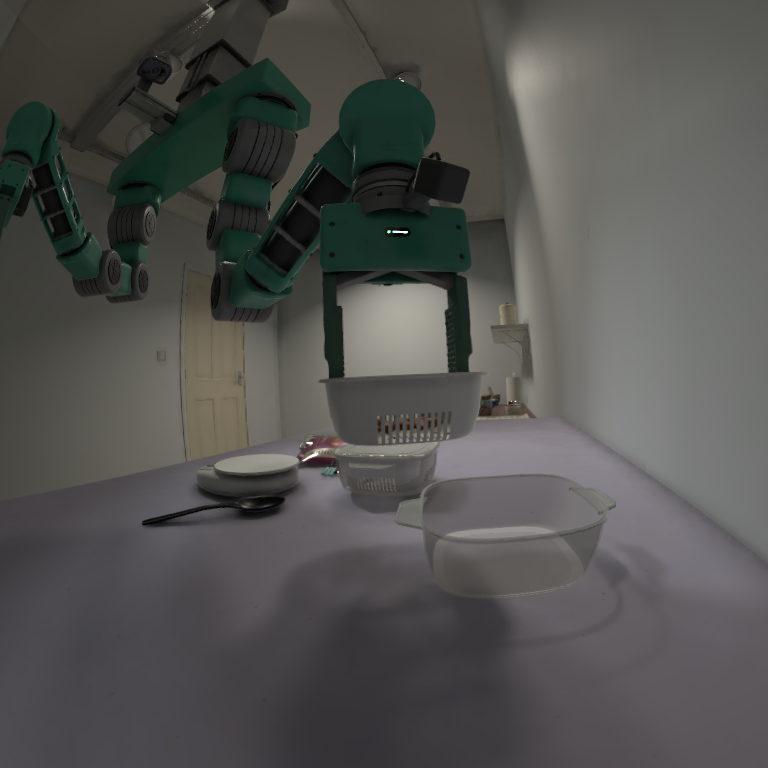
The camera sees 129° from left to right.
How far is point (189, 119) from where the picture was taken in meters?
0.482

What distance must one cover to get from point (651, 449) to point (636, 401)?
0.258ft

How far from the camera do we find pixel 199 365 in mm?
2780

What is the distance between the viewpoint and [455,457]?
53.9 centimetres

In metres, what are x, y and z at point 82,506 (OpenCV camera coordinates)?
(-0.345, 0.140, 0.262)

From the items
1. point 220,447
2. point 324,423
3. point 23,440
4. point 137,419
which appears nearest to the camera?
point 23,440

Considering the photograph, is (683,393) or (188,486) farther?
(188,486)

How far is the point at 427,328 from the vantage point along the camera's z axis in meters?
3.304

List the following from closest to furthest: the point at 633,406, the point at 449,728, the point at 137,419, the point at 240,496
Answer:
the point at 449,728, the point at 240,496, the point at 633,406, the point at 137,419

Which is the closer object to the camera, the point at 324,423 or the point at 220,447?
the point at 220,447

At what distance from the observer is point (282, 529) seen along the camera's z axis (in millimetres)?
273

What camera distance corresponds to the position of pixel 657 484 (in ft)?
0.914

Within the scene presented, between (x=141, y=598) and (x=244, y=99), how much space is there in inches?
29.67

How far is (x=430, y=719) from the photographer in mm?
80

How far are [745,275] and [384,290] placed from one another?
3.451 m

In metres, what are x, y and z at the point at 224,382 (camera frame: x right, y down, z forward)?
(-1.561, -0.015, 3.078)

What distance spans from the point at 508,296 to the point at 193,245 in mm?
3023

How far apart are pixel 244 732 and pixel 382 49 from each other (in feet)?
6.633

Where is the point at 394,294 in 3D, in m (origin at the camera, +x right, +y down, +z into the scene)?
(0.108, -0.921, 3.415)

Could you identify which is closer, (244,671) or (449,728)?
(449,728)

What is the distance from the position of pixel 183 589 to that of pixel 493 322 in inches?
127.05

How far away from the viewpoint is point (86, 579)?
5.51 inches

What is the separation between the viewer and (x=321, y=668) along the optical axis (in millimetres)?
111
